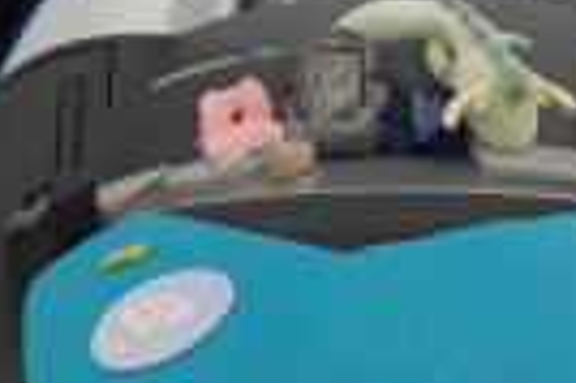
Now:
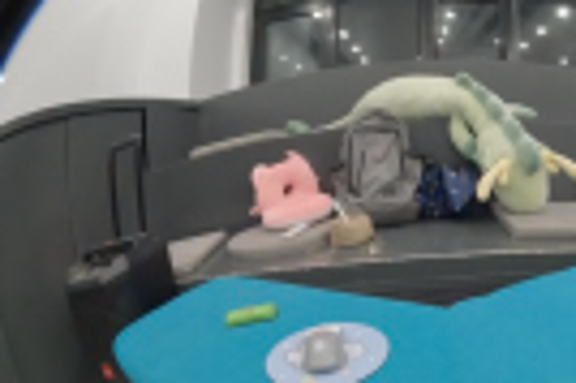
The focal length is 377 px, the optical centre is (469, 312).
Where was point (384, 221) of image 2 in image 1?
[336, 151]
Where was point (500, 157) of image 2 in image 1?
[478, 79]
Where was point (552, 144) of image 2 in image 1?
[546, 75]
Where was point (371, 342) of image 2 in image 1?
[213, 299]
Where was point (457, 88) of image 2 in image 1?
[439, 8]
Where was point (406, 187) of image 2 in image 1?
[364, 113]
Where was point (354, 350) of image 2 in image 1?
[189, 309]
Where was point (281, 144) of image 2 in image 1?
[239, 69]
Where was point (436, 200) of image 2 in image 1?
[400, 130]
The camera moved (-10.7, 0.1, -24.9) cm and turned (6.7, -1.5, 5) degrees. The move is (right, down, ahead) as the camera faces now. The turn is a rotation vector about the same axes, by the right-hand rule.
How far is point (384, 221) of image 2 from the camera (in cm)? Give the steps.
In image 1: (336, 151)
Lens distortion: too large to triangulate
Depth by eye ~ 133.8 cm
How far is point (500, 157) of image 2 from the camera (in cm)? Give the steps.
In image 1: (478, 79)
Lens distortion: too large to triangulate
Depth by eye ~ 119.6 cm
